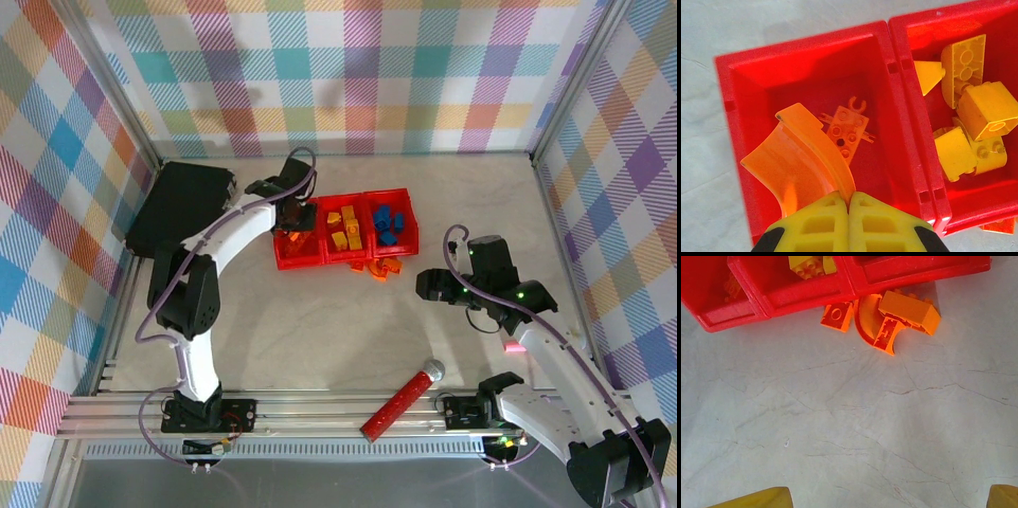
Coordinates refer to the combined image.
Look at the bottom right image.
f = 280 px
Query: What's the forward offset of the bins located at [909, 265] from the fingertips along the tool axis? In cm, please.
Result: Around 19.2 cm
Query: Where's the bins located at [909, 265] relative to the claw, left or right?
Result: Right
